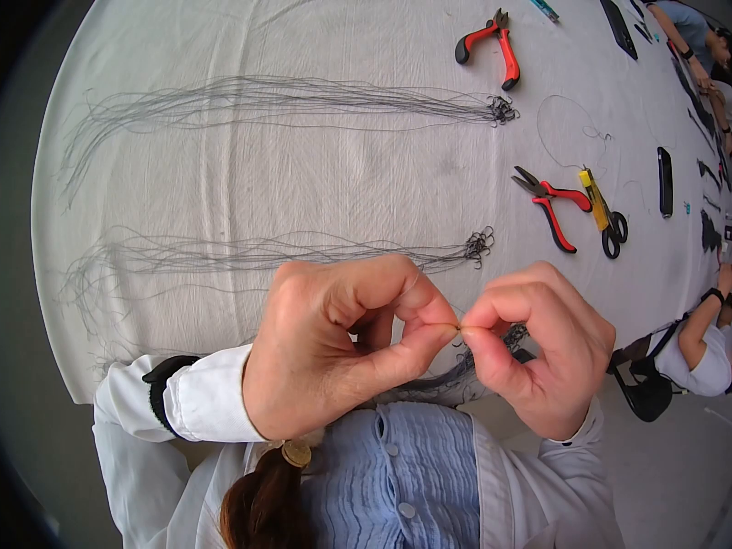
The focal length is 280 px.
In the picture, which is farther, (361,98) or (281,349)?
(361,98)

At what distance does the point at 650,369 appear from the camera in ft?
2.07

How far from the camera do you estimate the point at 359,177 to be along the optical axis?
8.36 inches

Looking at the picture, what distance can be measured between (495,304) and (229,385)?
12.8cm

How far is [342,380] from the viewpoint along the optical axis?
109 mm

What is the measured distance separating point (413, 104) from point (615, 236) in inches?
12.49

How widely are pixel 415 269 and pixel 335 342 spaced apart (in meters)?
0.04

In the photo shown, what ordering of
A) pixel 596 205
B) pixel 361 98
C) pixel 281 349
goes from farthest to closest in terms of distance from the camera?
pixel 596 205
pixel 361 98
pixel 281 349

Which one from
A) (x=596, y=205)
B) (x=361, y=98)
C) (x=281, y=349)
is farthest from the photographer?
(x=596, y=205)

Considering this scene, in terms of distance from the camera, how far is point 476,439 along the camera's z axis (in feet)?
0.63

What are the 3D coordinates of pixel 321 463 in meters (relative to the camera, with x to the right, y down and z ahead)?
(-0.035, 0.132, 0.165)

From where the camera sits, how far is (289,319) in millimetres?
97

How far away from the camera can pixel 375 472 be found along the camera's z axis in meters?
0.16

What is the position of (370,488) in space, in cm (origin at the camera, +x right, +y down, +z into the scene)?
(-0.2, 13.5, 14.0)

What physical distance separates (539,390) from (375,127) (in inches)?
8.43

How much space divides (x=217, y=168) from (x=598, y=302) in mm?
469

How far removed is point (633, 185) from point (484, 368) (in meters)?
0.42

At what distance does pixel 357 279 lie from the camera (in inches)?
4.01

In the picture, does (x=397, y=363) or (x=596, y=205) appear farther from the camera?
(x=596, y=205)

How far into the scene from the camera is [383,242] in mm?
227

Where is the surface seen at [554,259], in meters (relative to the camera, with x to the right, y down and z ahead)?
(0.208, -0.017, 0.261)

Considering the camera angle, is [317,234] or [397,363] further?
[317,234]

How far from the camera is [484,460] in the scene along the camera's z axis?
0.537ft
